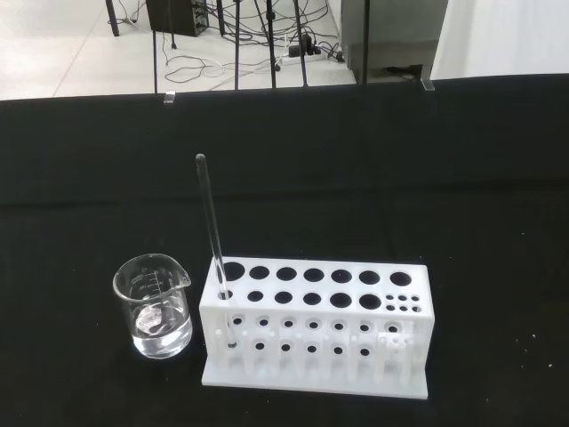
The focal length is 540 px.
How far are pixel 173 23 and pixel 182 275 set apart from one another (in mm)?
2705

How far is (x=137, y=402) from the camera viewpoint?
556mm

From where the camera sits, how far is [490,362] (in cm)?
58.1

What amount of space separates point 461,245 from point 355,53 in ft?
6.345

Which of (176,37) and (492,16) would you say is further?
(176,37)

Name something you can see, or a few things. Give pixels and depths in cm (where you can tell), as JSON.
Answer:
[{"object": "rod", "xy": [213, 240], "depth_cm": 50.4}, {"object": "beaker", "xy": [154, 307]}]

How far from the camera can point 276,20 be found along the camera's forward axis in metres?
3.135

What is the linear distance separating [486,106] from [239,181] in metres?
0.481

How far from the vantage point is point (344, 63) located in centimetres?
269.9

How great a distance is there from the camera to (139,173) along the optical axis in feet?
2.811

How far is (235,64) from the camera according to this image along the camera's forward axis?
2.720m

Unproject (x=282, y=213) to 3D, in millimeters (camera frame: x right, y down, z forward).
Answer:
(-7, -1, 774)

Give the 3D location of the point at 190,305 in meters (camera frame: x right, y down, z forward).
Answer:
(-0.116, 0.110, 0.652)

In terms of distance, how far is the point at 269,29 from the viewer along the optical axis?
2.089 meters

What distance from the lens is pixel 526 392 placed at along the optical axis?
554 millimetres

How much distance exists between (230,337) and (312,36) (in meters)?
2.596

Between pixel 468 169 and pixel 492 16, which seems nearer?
pixel 468 169

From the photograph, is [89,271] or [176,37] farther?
[176,37]
